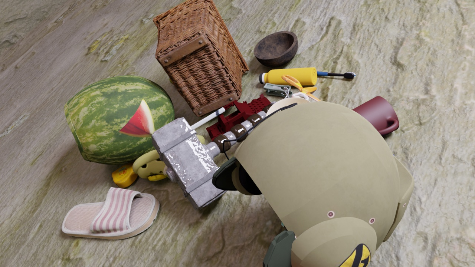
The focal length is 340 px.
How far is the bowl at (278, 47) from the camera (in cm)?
93.1
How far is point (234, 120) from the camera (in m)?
0.780
